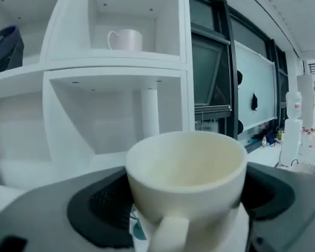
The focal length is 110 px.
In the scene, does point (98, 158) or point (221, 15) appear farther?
point (221, 15)

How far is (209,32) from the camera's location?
2.642 feet

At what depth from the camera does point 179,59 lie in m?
0.210

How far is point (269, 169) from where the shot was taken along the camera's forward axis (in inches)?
1.83

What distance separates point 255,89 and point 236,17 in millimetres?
1235

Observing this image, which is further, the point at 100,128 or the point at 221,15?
the point at 221,15

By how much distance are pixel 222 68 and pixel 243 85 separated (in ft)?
1.548

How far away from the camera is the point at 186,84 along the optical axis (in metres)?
0.222

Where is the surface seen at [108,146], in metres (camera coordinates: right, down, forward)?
(-0.223, 0.094, 0.511)

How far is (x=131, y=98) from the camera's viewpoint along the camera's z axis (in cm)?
50.6

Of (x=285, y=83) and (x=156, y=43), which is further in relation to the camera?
(x=285, y=83)

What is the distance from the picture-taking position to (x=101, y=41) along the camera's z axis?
0.367 meters

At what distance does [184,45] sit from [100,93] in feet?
1.300

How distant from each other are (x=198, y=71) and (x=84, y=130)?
1051 mm

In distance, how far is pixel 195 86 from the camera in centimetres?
99.7

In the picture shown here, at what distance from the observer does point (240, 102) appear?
117.7 centimetres

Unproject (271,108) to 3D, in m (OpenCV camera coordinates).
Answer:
(2.204, -0.287, 1.485)
